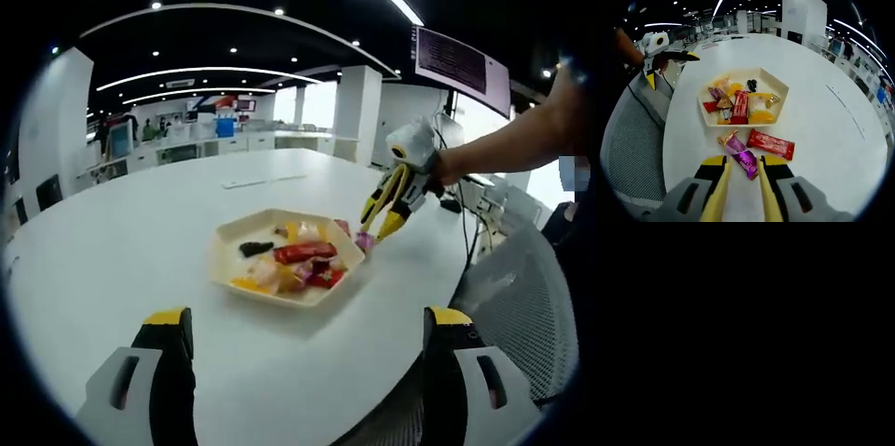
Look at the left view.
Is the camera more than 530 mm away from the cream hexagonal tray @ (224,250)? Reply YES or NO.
NO
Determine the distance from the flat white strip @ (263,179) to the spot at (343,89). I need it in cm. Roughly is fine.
Around 437 cm.
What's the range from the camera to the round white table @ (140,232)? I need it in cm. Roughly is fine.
Close to 30 cm.
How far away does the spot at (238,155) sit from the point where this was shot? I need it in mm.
Looks like 987 mm.
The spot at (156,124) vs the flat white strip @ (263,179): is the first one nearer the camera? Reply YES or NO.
NO
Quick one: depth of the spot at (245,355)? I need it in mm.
It's 157 mm away.
